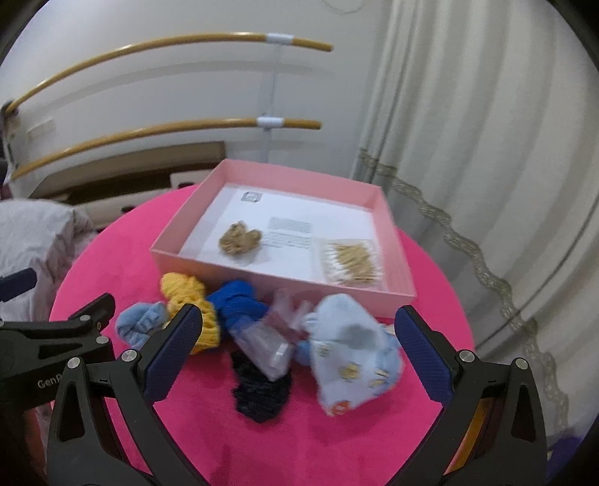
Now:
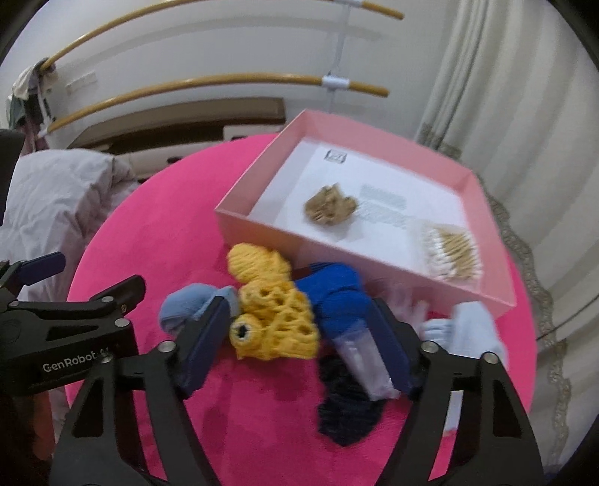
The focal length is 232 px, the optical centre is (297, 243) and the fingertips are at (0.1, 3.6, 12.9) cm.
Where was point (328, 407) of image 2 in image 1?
[240, 389]
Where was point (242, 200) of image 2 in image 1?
[172, 241]
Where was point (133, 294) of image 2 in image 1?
[106, 312]
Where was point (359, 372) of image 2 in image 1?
[253, 357]
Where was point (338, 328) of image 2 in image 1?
[234, 324]
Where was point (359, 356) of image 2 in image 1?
[249, 343]
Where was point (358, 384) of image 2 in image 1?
[257, 367]
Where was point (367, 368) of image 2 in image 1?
[258, 352]
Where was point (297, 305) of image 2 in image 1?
[204, 309]
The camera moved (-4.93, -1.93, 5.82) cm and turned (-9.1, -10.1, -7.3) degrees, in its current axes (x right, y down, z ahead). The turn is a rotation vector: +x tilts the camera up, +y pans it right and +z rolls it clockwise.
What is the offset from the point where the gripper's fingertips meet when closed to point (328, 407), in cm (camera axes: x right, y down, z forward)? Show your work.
In image 1: (240, 389)
Lens distortion: too large to triangulate
Depth ~ 11.9 cm
Right of the camera ~ 2.0 cm
Down from the camera ~ 10.4 cm
Offset = (right, down, depth) - fingertips = (2.0, 10.4, 11.9) - (0.1, 3.6, 12.9) = (1.9, 6.8, -1.0) cm
If I closed now, would that point be between the fingertips? no
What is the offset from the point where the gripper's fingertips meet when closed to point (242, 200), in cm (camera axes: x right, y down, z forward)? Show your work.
In image 1: (172, 241)
Lens distortion: too large to triangulate
Depth ~ 20.6 cm
Right of the camera = (x - centre x) * depth / focal length = (242 - 297) * 20.6 / 232 = -4.9 cm
Down from the camera = (y - centre y) * depth / focal length = (200 - 243) * 20.6 / 232 = -3.8 cm
Offset = (right, down, depth) - fingertips = (-4.9, -3.8, 20.6) - (0.1, 3.6, 12.9) = (-5.0, -7.4, 7.7) cm
If I closed now, would that point be between the fingertips? no
